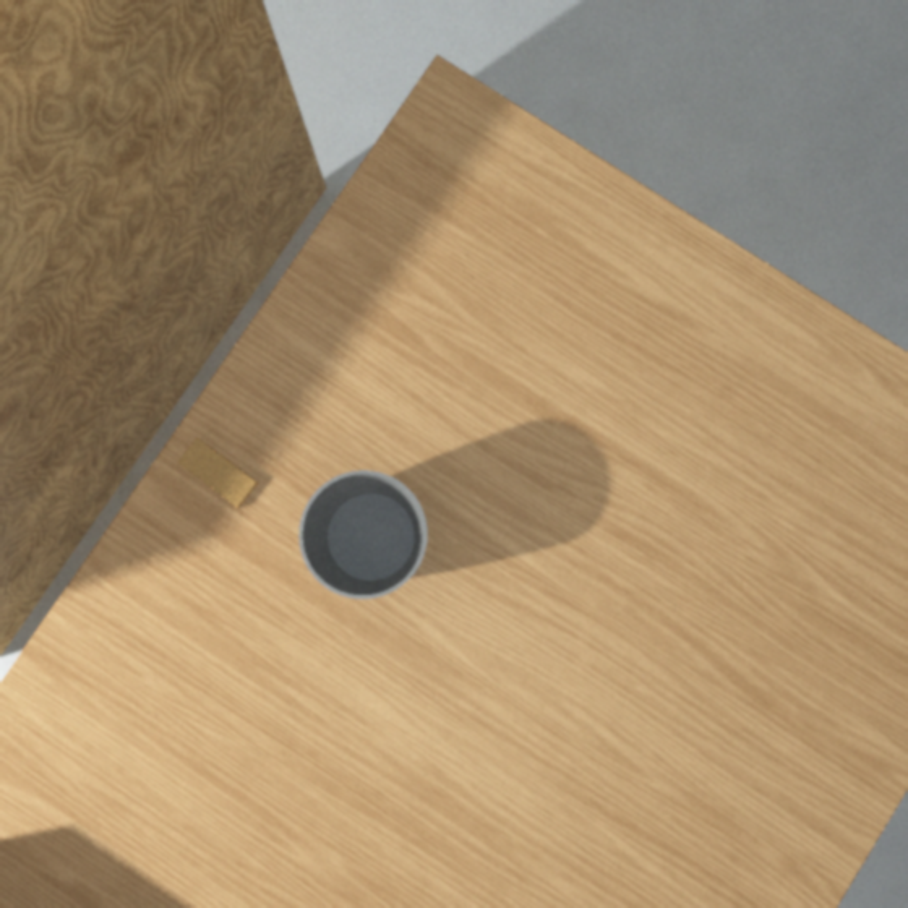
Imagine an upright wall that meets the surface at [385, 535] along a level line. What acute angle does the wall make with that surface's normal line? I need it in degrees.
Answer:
0
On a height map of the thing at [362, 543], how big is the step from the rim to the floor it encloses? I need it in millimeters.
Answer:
96
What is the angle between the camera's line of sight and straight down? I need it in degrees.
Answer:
6
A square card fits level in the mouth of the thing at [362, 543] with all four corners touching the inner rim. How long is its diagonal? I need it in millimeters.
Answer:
114
